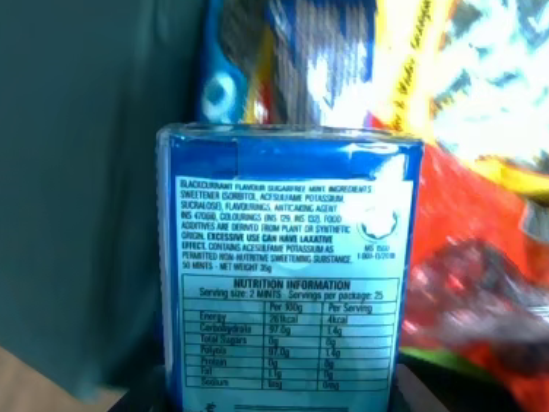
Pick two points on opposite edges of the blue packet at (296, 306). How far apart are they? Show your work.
Physical size ≈ 3.6 cm
Endpoints: (164, 306), (402, 306)
Apparent size = 402 − 164 = 238 px
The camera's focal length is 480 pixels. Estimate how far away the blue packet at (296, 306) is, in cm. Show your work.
Distance from the camera = focal length × physical size / apparent size = 480 × 3.6 / 238 = 7.3 cm
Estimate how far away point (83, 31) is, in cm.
14.4
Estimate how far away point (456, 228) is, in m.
0.156
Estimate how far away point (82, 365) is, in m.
0.159
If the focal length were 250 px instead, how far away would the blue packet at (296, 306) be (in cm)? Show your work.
Distance from the camera = focal length × physical size / apparent size = 250 × 3.6 / 238 = 3.8 cm
